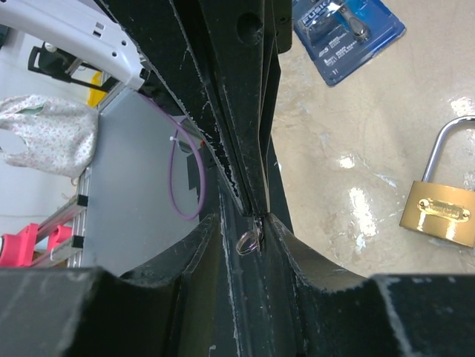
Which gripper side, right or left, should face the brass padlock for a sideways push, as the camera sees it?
right
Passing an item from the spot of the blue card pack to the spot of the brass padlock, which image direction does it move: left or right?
right
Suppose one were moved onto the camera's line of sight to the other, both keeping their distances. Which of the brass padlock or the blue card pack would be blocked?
the blue card pack
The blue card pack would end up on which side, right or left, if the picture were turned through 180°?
left
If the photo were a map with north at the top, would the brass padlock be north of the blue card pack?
no
